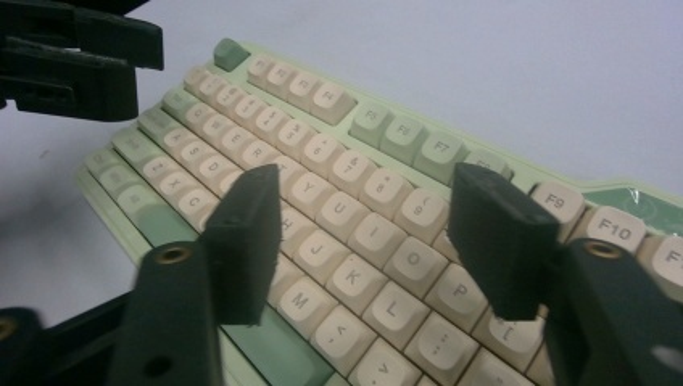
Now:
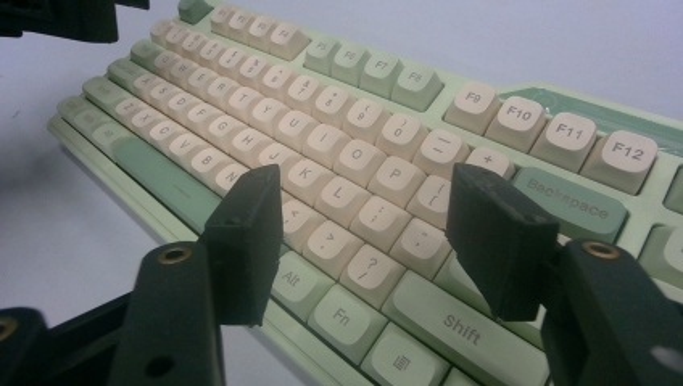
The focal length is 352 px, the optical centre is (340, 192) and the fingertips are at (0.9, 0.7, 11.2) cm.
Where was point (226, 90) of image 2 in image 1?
[262, 158]
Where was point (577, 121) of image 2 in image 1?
out of view
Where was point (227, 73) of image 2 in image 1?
[265, 136]
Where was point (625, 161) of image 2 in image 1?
out of view
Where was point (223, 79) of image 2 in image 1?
[259, 143]
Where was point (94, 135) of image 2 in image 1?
[119, 199]
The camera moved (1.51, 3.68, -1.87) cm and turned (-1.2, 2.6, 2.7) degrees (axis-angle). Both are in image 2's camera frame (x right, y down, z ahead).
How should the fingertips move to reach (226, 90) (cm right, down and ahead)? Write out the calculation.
Same point in image 1: (262, 158)
Lens distortion: small
With the camera's turn undone = (262, 158) rotated by (1.2, -2.6, -2.7) degrees = (243, 154)
Disparity in y = 154 - 90 = 64 px
Pixels from centre = 154 - 192 = -38 px
Depth = (focal length * move down - pixels from centre * move ahead) / disparity = (352 * 3.68 - (-38) * (-1.87)) / 64 = (1295.36 - 71.06) / 64 = 1224.3 / 64 = 19.1 cm
Right of the camera = (x - centre x) * depth / focal length = (226 - 340) * 19.1 / 352 = -6.2 cm
Down from the camera = (y - centre y) * depth / focal length = (90 - 192) * 19.1 / 352 = -5.5 cm
From the fingertips = (right, down, depth) - fingertips = (-6.2, -5.5, 19.1) - (0.9, 0.7, 11.2) = (-7.1, -6.2, 7.9) cm
Between the fingers? no
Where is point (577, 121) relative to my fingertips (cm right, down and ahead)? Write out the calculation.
Same point in image 1: out of view, so can't triangulate
Estimated depth ~ 12.8 cm
Right of the camera = (x - centre x) * depth / focal length = (577 - 340) * 12.8 / 352 = 8.6 cm
Down from the camera = (y - centre y) * depth / focal length = (121 - 192) * 12.8 / 352 = -2.6 cm
From the fingertips = (right, down, depth) - fingertips = (8.6, -2.6, 12.8) - (0.9, 0.7, 11.2) = (7.7, -3.3, 1.6) cm
Between the fingers? no
